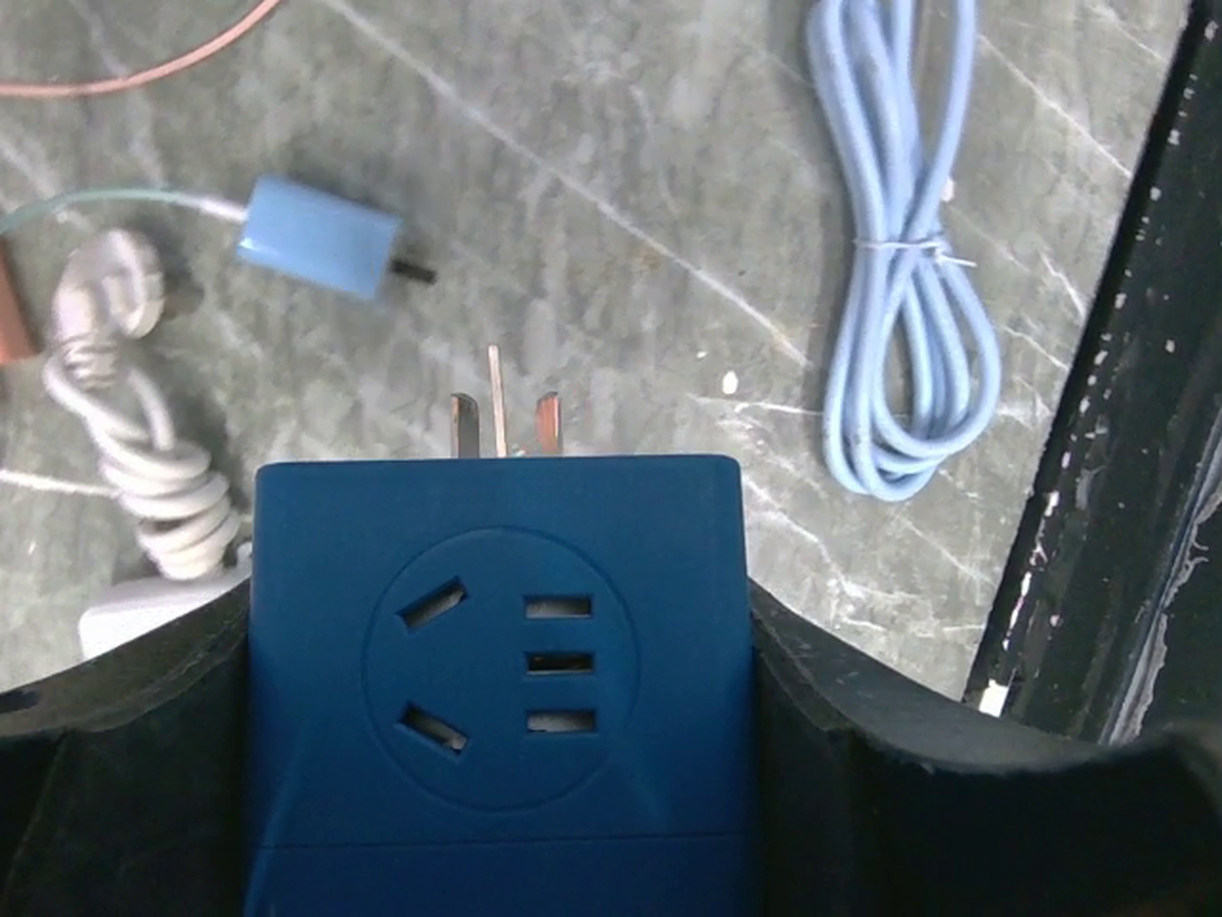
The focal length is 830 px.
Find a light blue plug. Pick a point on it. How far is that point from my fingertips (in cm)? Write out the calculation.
Where the fingertips would meet: pixel (521, 560), depth ≈ 14.9 cm
Light blue plug: pixel (317, 237), depth ≈ 24.3 cm
Ahead = object depth - fingertip depth = 24.3 - 14.9 = 9.4 cm
Right of the fingertips ≈ -6.4 cm
Down from the fingertips ≈ -8.4 cm
Distance = sqrt(ahead^2 + right^2 + down^2) = sqrt(9.4^2 + (-6.4)^2 + (-8.4)^2) = 14.1 cm
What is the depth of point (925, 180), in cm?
27.5
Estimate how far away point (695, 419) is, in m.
0.31
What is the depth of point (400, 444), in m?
0.30
